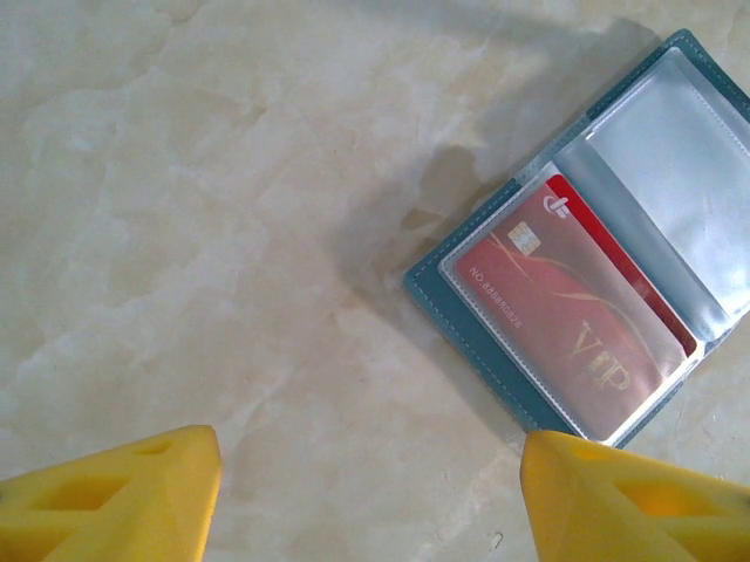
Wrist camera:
From the fingertips, the distance to the card holder seen at <668, 164> comes to 166mm.
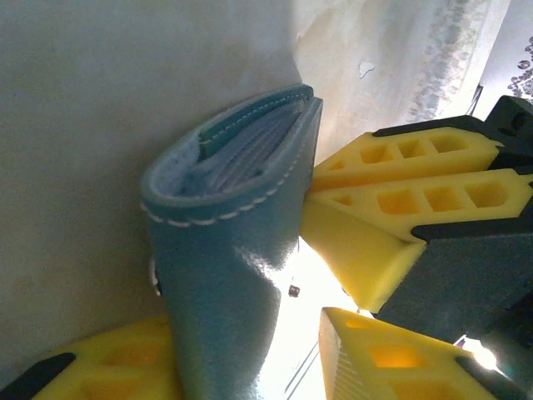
From the fingertips, the distance to the holder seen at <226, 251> comes to 53mm.
